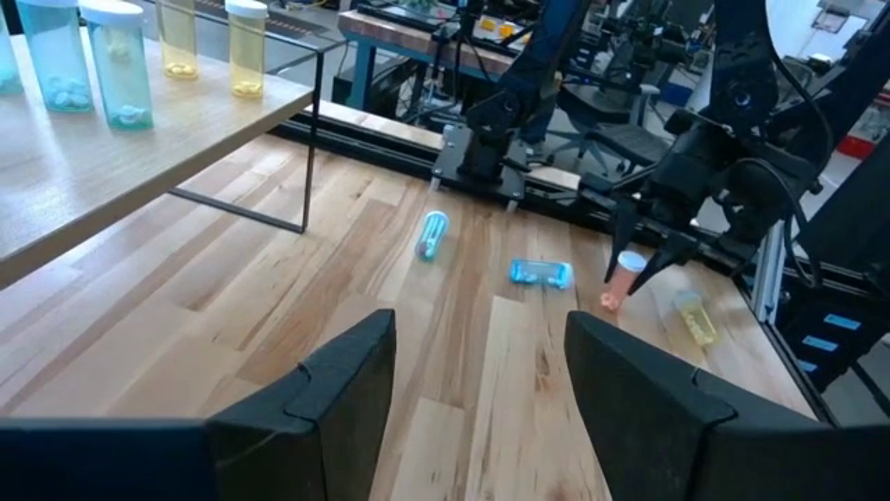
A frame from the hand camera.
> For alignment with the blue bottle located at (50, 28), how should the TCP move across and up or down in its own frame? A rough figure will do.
0.21 m left, 0.09 m up
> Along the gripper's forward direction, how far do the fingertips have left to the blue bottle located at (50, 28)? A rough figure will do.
0.16 m
